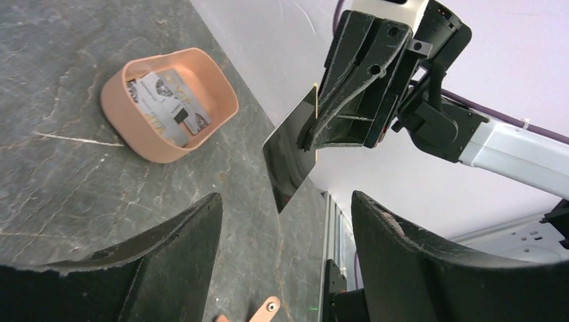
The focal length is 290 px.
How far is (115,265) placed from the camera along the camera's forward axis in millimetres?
61

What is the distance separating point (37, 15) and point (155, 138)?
0.487ft

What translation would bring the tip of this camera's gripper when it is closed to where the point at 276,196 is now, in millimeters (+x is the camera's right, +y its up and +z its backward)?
(-7, -4, -41)

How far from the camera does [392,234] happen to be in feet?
0.29

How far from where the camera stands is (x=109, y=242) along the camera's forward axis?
22.9 cm

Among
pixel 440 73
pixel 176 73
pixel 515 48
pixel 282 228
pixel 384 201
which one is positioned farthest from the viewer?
pixel 384 201

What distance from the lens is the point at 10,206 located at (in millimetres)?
185

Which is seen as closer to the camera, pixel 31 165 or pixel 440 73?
pixel 31 165

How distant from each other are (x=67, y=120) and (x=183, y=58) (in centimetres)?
18.4

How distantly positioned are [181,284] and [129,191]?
0.673 ft

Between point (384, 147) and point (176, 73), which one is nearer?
point (176, 73)

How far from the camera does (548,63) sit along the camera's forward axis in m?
0.52

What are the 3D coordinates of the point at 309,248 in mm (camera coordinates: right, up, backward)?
(37, -157, -524)

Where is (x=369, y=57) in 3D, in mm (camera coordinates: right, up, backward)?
(61, 79, -220)

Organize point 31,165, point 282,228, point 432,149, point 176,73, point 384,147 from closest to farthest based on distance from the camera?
point 31,165 < point 432,149 < point 176,73 < point 282,228 < point 384,147

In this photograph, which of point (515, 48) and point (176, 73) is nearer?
point (176, 73)

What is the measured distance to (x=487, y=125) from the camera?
0.30 metres

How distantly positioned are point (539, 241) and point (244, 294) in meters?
0.36

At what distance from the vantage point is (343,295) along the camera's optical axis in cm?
48.8

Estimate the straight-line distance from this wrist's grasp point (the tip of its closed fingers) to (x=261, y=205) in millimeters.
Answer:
304

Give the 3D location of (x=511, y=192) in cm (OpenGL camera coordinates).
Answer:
(51.3, -7.1, -66.2)

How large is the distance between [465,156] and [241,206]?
27.9cm

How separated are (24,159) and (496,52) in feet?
2.21

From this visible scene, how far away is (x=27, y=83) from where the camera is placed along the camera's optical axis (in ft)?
0.74

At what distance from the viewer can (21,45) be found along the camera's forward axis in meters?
0.23

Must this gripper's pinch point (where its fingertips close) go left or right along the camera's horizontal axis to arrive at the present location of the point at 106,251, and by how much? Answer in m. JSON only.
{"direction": "left", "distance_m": 0.048}

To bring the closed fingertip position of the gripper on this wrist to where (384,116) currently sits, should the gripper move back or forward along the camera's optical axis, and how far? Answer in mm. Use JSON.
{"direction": "forward", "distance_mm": 95}
